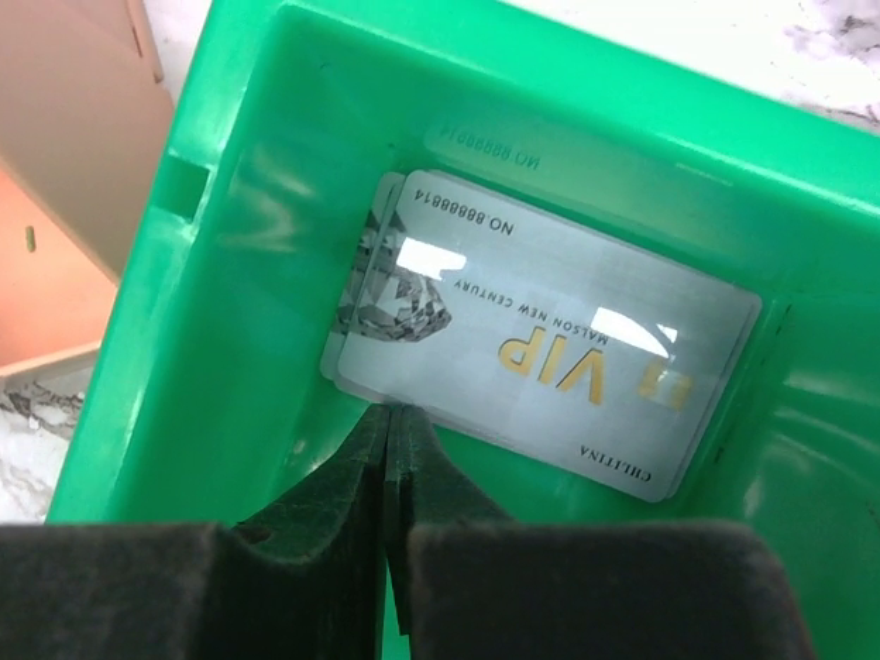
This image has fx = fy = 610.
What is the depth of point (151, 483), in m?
0.089
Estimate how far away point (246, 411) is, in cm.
11.7
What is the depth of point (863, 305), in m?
0.109
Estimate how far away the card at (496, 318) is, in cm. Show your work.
Physical size ~ 8.9 cm
Edge pixels: (365, 270), (716, 401)
Apparent size = sqrt((716 - 365)**2 + (401 - 270)**2) = 375 px
Distance from the camera = focal length * physical size / apparent size = 610 * 8.9 / 375 = 14.5 cm
